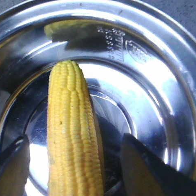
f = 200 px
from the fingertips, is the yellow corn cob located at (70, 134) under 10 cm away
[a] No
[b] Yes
b
